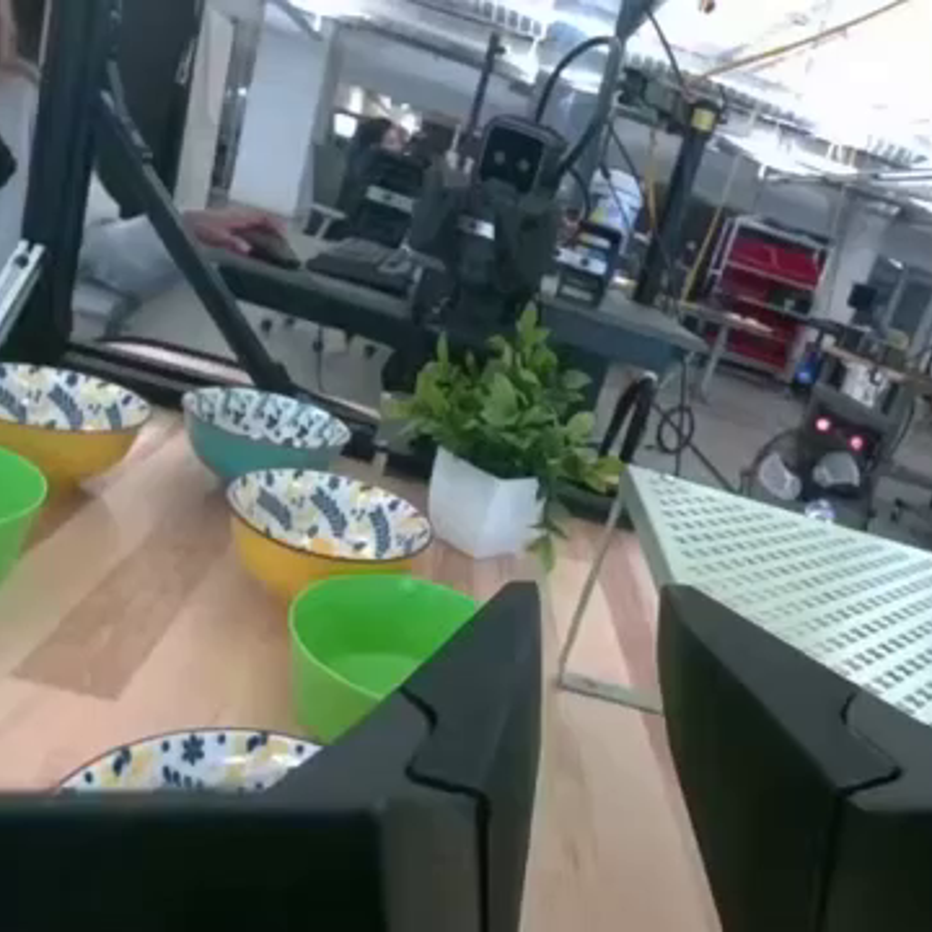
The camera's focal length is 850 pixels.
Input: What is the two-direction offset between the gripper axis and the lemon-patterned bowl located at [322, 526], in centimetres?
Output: left: 13.5 centimetres; down: 16.2 centimetres
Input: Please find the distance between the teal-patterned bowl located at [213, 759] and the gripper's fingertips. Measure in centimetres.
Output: about 22.2 centimetres
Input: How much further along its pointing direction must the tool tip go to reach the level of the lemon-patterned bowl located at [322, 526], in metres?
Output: about 0.391 metres
